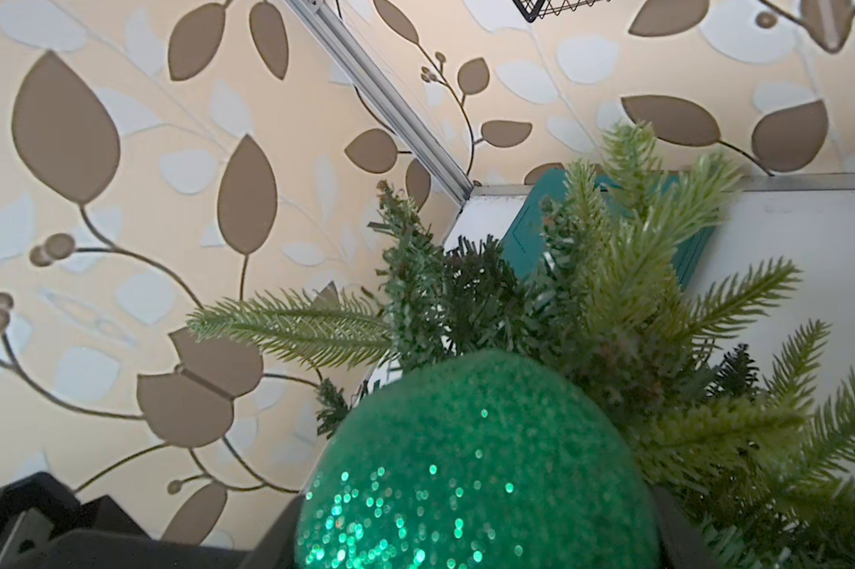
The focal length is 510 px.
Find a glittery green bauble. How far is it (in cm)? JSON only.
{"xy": [479, 549], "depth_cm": 6.5}
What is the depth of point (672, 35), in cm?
50.9
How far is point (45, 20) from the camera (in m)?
0.550
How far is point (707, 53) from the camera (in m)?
0.506
